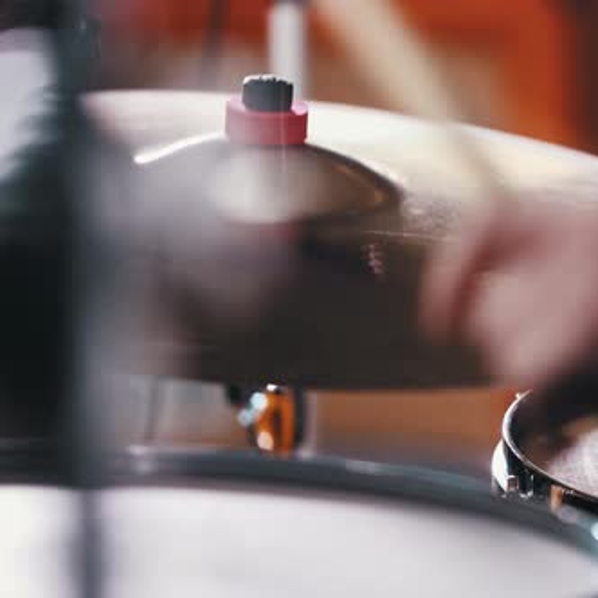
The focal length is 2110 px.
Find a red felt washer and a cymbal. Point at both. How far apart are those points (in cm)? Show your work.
Red felt washer: at (267, 125), depth ~ 122.7 cm
Cymbal: at (339, 236), depth ~ 118.4 cm
Gap across the image ~ 8.1 cm
Depth gap = 122.7 - 118.4 = 4.3 cm
Distance = sqrt(gap across the image**2 + depth gap**2) = sqrt(8.1**2 + 4.3**2) = 9.2 cm
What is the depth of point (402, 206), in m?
1.29
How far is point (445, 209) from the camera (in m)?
1.30
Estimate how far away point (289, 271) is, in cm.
112.7
